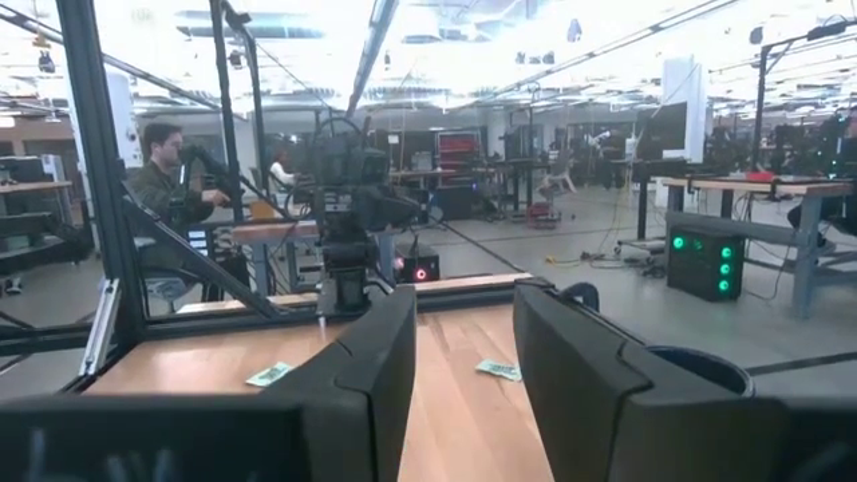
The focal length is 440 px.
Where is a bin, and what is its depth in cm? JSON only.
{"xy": [706, 366], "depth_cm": 38.6}
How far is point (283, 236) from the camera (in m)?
1.791
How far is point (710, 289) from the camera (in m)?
3.409
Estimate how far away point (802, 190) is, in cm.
244.1
